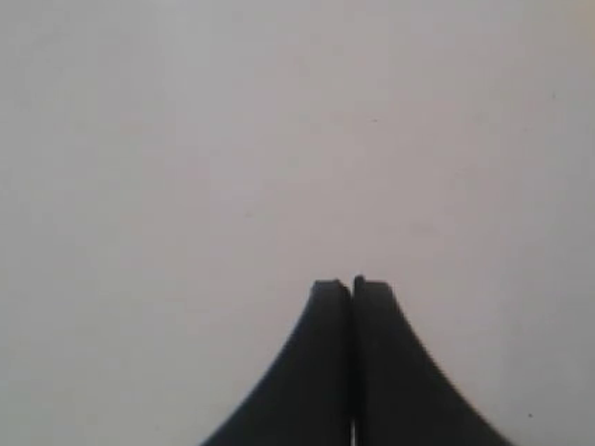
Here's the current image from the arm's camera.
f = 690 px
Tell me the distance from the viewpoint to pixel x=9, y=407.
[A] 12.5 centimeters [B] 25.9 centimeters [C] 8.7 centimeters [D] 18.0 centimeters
[B] 25.9 centimeters

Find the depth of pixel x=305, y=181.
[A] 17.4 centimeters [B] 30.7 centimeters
[B] 30.7 centimeters

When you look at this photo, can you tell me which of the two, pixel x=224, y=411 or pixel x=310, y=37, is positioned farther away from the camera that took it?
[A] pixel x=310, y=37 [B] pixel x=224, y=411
[A] pixel x=310, y=37

